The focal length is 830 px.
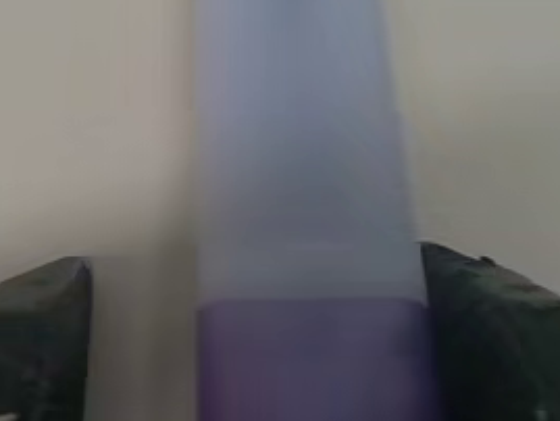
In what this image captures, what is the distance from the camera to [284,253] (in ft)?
0.315

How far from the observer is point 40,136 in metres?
0.115

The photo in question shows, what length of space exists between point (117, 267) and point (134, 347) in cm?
1.1

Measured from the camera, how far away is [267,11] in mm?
113

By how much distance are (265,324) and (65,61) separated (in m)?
0.057

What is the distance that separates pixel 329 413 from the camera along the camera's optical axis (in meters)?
0.084

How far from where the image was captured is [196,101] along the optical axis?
11.2 cm

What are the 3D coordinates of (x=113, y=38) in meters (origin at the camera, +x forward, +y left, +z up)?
(0.125, 0.026, 0.027)

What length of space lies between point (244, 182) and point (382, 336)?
0.028 meters

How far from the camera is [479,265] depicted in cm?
9.8

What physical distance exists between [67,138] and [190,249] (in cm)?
2.6

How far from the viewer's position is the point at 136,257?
0.105m

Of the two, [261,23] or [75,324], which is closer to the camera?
[75,324]

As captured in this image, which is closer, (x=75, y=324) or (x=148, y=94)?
(x=75, y=324)

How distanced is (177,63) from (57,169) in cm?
2.5

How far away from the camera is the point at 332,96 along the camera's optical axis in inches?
4.30

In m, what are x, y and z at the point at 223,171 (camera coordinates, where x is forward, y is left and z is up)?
(0.107, 0.007, 0.005)

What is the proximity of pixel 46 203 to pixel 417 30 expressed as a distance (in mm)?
64

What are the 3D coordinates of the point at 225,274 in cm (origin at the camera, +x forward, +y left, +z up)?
(9.5, 0.6, -0.7)

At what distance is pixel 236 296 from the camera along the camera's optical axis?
9.3cm

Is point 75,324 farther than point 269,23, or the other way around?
point 269,23
